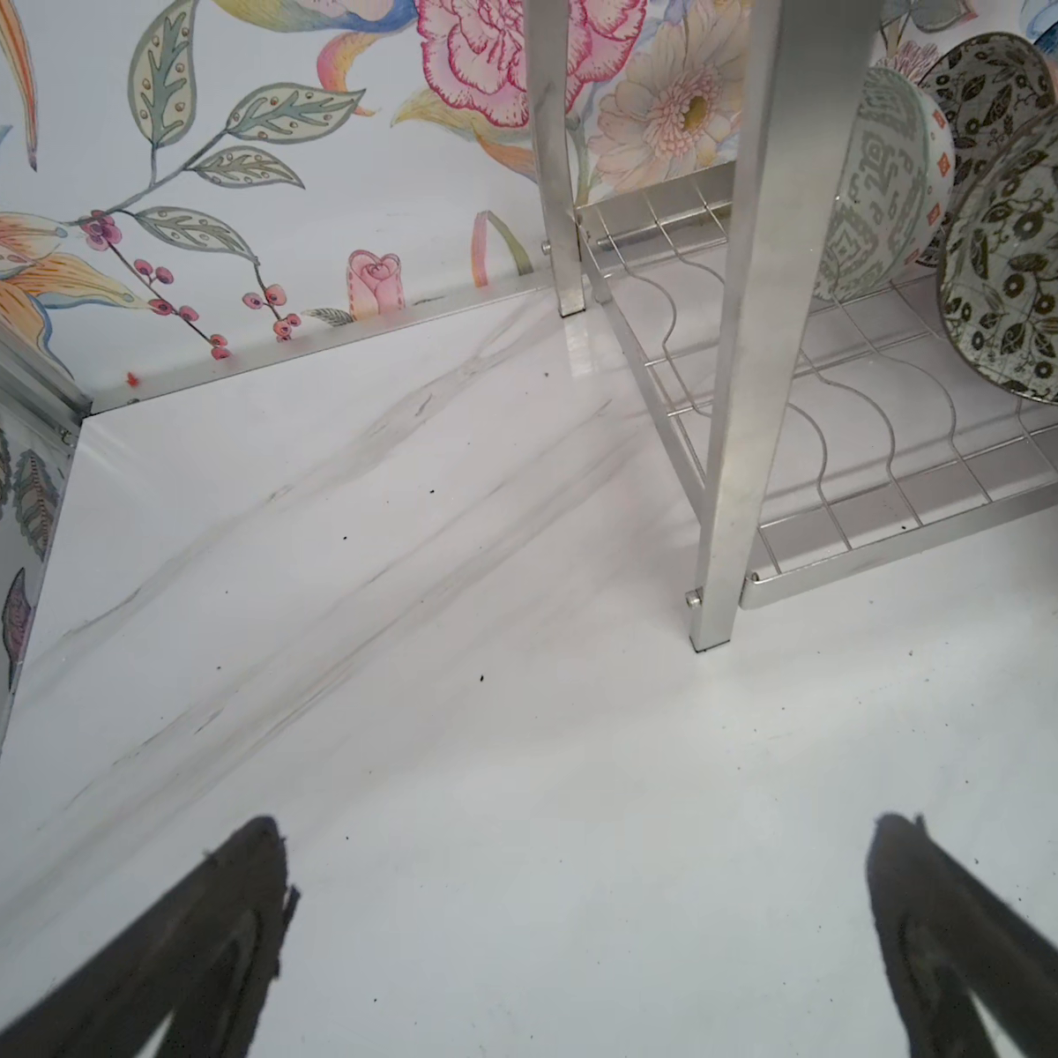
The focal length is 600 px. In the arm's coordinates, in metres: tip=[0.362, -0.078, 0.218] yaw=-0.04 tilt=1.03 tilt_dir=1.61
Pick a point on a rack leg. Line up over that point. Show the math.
Rack leg: at (812, 38)
Going straight down, the gripper lands at: (629, 895)
Error right in the picture: about 0.047 m
Error up in the picture: about 0.107 m
Picture right, in the arm's axes = (cos(yaw), sin(yaw)) = (cos(-0.04), sin(-0.04)) = (0.999, -0.040)
Picture up, in the arm's axes = (-sin(yaw), cos(yaw)) = (0.040, 0.999)
Move = error right * picture right + error up * picture up = 0.047 * (0.999, -0.040) + 0.107 * (0.040, 0.999) = (0.051, 0.105) m
New position = tip + move = (0.362, -0.078) + (0.051, 0.105) = (0.413, 0.027) m
Distance to move = sqrt(0.051^2 + 0.105^2) = 0.117 m
Lined up before the move (within 0.02 m)? 0.117 >= 0.02, so no
